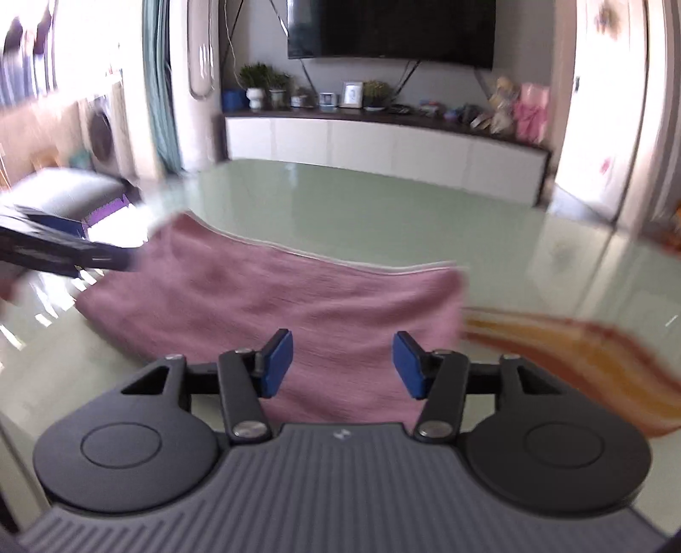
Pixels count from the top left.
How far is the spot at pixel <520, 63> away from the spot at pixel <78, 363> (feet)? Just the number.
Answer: 6.7
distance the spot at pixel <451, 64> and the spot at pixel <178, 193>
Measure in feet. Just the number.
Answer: 5.3
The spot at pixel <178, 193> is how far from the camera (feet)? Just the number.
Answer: 1.7
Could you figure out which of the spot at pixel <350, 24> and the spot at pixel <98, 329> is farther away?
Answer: spot at pixel <350, 24>
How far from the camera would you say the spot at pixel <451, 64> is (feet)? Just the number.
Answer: 4.7
